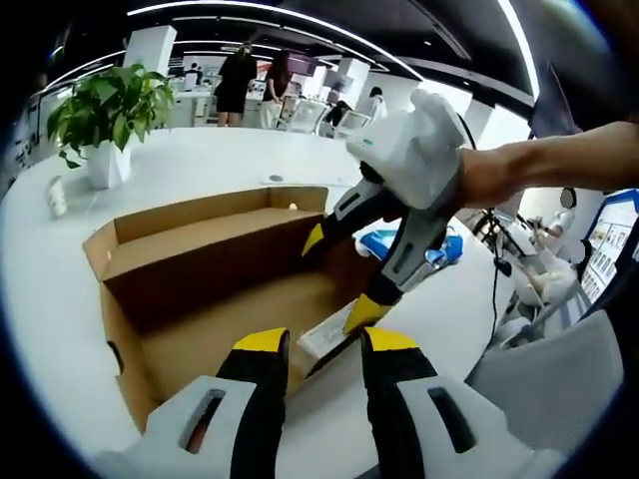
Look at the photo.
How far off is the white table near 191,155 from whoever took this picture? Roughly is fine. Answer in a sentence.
It's 52 cm away.
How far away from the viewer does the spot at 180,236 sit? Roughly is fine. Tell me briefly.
Looks like 23 cm.
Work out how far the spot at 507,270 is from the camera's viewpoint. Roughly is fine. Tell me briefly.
Somewhere near 53 cm.
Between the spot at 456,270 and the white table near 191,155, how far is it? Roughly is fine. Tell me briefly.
Approximately 82 cm.
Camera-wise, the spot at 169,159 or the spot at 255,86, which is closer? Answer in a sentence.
The spot at 169,159 is in front.
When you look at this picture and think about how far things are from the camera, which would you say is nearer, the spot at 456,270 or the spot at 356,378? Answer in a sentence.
The spot at 356,378 is in front.
